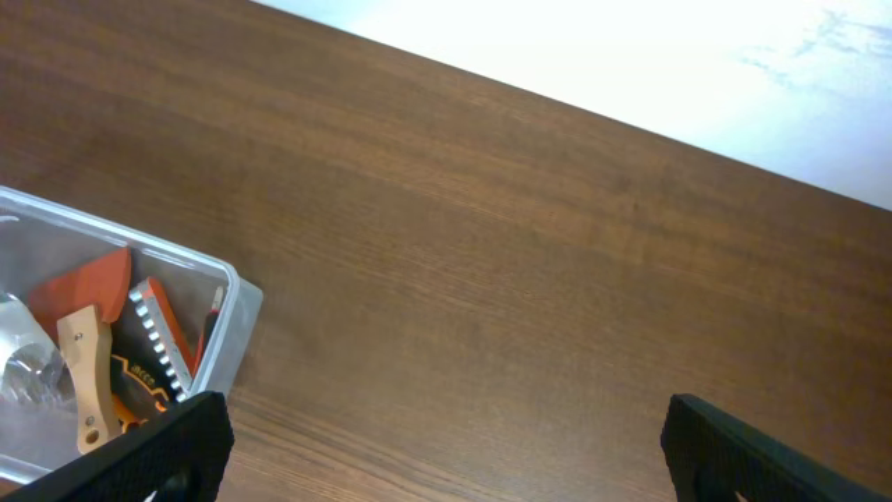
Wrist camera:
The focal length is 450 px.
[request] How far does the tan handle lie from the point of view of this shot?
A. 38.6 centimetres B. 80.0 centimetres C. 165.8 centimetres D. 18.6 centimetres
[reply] A
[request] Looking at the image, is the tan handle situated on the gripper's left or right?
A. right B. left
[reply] B
